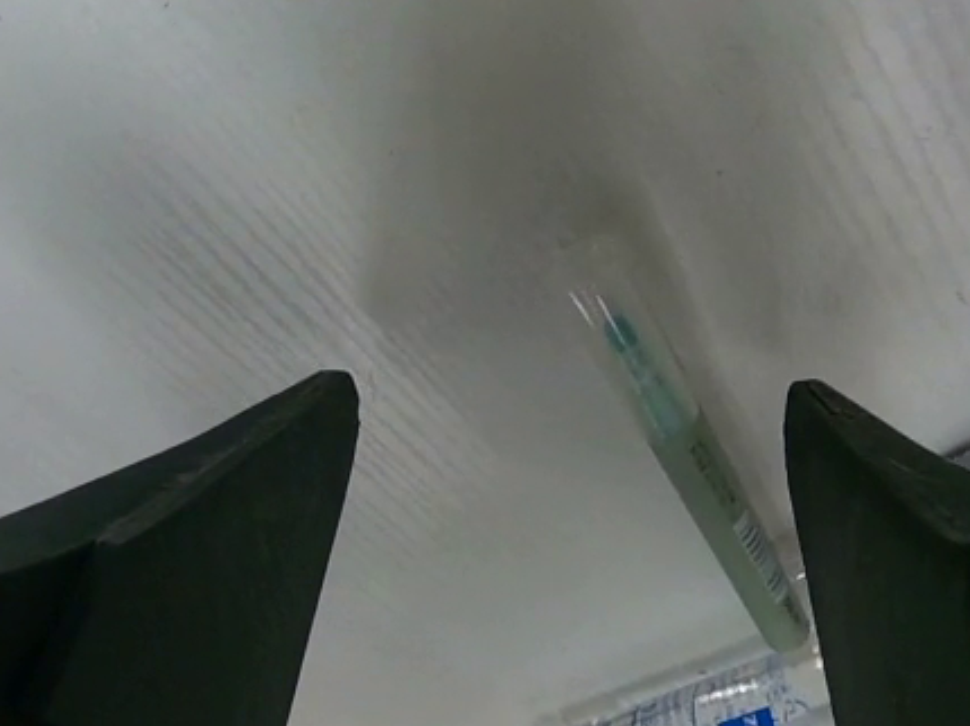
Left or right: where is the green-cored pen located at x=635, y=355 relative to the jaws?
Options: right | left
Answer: right
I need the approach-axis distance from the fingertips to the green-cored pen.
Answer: 0.9 cm
